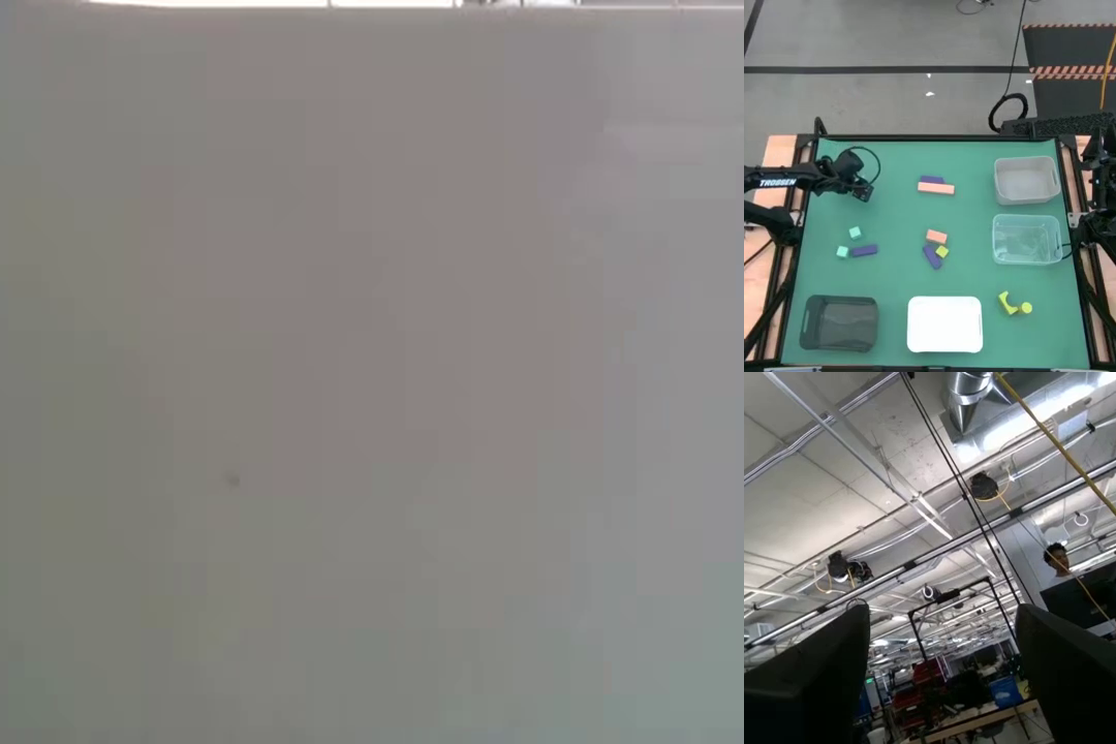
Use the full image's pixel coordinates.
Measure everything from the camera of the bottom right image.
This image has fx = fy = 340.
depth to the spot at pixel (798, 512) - 2.91 m.
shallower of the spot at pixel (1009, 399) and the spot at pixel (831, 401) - The spot at pixel (831, 401).
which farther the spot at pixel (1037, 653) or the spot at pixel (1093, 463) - The spot at pixel (1093, 463).
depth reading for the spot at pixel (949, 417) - 2.64 m.
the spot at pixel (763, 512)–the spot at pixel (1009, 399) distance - 2.13 m.
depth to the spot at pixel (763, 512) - 2.74 m.
